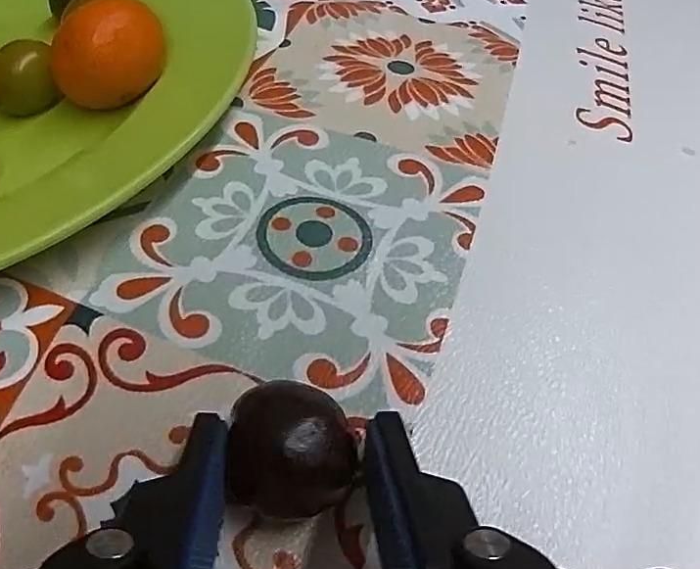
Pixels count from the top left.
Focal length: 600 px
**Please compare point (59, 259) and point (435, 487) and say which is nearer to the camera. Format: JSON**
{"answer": "point (435, 487)"}

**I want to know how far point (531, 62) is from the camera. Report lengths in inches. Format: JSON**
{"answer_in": 9.2}

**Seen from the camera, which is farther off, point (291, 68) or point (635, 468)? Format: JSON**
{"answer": "point (291, 68)"}

